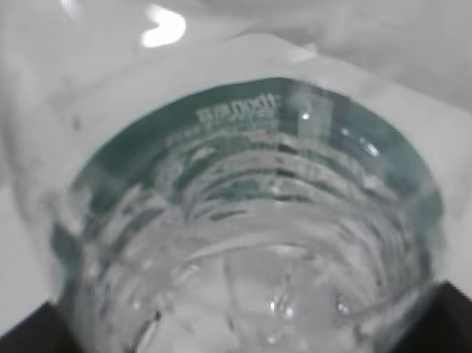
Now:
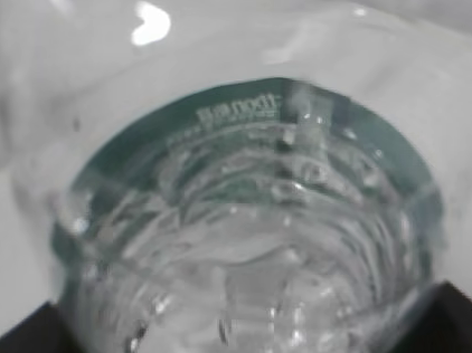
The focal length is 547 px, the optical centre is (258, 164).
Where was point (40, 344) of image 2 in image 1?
on the gripper
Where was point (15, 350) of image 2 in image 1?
on the gripper
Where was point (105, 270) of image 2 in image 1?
on the gripper
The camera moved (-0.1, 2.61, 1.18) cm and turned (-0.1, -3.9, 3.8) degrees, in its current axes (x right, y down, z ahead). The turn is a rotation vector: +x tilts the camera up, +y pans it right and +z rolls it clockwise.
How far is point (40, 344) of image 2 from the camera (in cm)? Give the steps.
Same point in image 1: it moves with the camera, so can't triangulate
Estimated depth ≈ 8.0 cm
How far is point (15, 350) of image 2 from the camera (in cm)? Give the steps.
Same point in image 1: it moves with the camera, so can't triangulate
Estimated depth ≈ 7.9 cm
